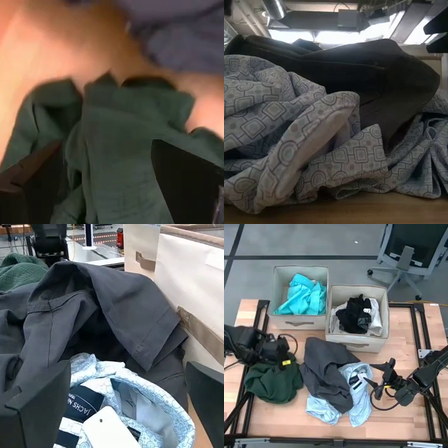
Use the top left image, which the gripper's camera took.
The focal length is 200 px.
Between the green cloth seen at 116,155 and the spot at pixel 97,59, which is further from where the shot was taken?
spot at pixel 97,59
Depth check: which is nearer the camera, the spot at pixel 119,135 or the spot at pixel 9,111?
spot at pixel 119,135
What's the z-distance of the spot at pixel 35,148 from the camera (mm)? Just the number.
256
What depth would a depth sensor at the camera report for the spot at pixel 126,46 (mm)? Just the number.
273
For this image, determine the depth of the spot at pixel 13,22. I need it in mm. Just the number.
248
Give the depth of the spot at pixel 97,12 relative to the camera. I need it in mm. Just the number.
264
